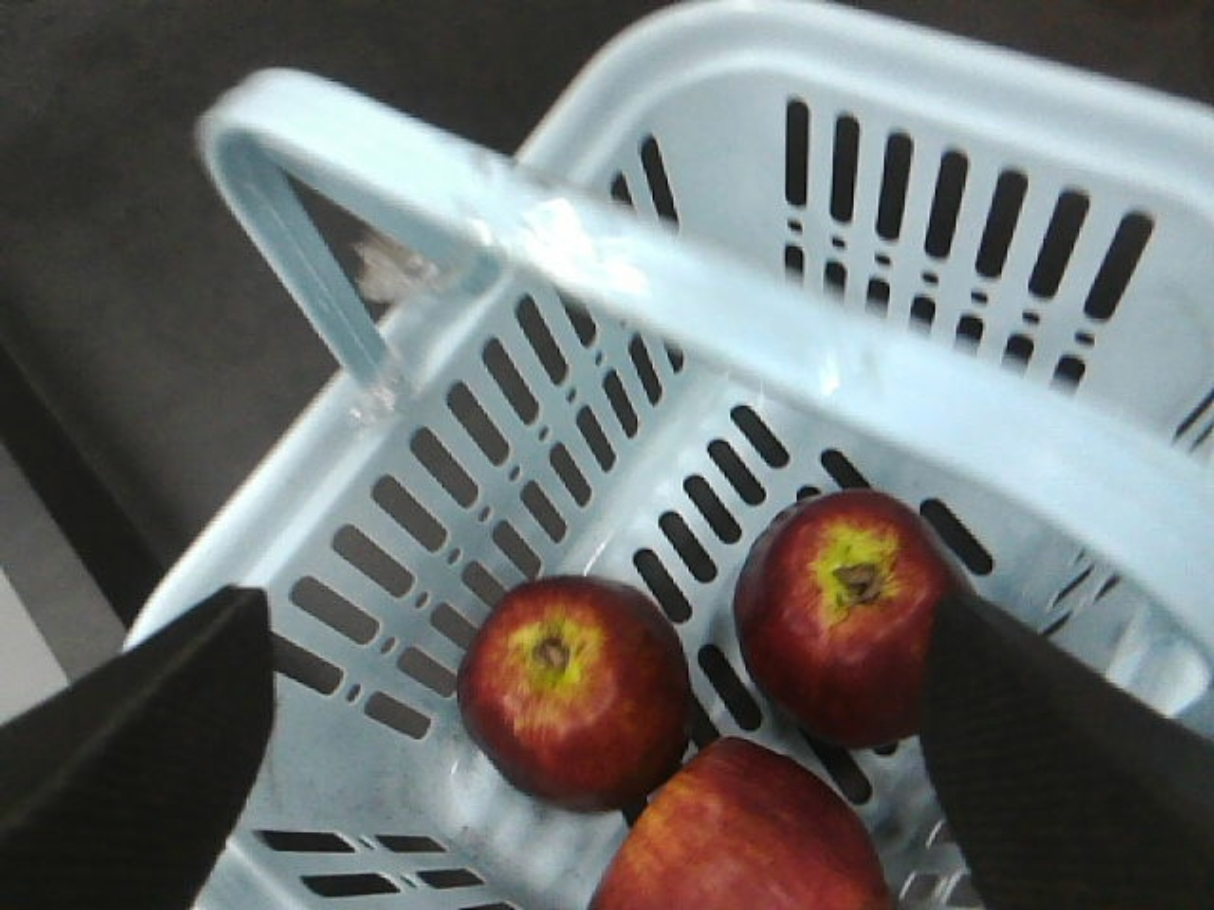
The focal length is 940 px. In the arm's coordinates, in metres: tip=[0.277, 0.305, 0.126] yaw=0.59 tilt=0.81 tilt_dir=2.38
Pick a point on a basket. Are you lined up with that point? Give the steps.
Basket: at (907, 266)
Going straight down, the gripper lands at: (719, 759)
Error right in the image ≈ 0.066 m
Error up in the image ≈ 0.151 m
Image right, in the arm's axes = (cos(yaw), sin(yaw)) = (cos(0.59), sin(0.59)) = (0.831, 0.556)
Image up, in the arm's axes = (-sin(yaw), cos(yaw)) = (-0.556, 0.831)
Move = error right × image right + error up × image up = 0.066 × (0.831, 0.556) + 0.151 × (-0.556, 0.831) = (-0.029, 0.162) m
Target = tip + move = (0.277, 0.305) + (-0.029, 0.162) = (0.248, 0.467) m
Length of the move = √((-0.029)² + 0.162²) = 0.165 m
Lined up (within 0.02 m)? 0.165 ≥ 0.02, so no
